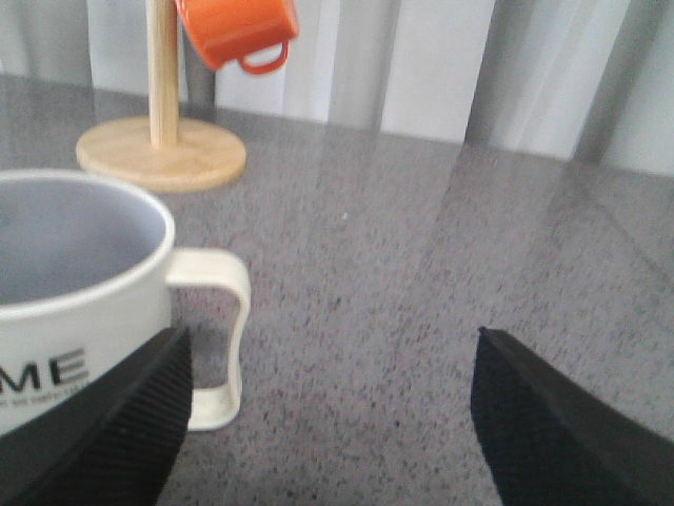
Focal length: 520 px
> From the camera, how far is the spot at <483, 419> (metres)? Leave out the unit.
0.11
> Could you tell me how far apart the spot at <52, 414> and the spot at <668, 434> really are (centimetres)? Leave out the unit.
28
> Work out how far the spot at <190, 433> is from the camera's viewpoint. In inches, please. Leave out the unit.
8
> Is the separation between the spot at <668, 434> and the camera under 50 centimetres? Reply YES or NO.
YES
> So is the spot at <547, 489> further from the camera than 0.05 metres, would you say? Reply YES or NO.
YES
